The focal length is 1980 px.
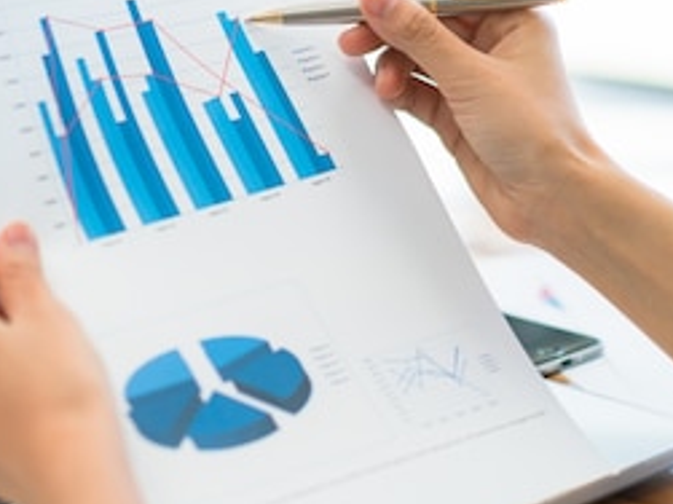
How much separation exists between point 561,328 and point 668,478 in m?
0.21

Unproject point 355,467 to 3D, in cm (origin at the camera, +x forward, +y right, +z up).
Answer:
(87, 1, -9)

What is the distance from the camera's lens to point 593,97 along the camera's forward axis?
441cm

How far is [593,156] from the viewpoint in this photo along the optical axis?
3.31 ft

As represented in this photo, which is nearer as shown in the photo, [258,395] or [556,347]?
[258,395]

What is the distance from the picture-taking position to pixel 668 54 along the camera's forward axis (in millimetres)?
4531

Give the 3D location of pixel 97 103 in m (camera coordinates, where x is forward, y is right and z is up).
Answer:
(0.91, -0.11, 0.07)

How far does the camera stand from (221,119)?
95 cm

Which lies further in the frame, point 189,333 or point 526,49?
point 526,49

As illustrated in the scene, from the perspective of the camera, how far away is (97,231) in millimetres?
870

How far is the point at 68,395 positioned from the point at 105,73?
202mm

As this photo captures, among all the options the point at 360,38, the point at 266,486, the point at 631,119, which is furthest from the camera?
the point at 631,119

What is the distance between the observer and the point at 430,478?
0.88 m

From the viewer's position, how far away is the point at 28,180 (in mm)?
861

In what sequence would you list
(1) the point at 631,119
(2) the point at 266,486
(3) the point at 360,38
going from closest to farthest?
(2) the point at 266,486 → (3) the point at 360,38 → (1) the point at 631,119

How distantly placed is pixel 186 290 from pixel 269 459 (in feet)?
0.28

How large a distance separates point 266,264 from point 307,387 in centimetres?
6

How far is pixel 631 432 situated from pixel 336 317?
6.7 inches

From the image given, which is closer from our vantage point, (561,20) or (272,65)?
(272,65)

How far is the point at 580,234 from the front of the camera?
1.01 meters

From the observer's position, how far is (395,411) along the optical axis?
0.90 metres

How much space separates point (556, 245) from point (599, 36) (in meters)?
3.67

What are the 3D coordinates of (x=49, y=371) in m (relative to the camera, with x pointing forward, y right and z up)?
(0.78, -0.11, -0.05)
